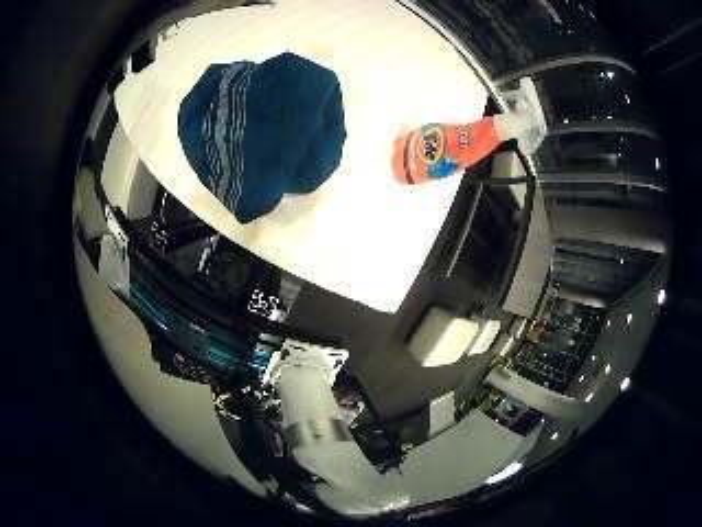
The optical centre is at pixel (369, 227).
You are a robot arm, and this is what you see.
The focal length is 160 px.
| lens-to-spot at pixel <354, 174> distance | 32cm |
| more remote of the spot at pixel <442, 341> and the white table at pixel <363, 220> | the spot at pixel <442, 341> |
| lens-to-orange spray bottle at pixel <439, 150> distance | 23cm |
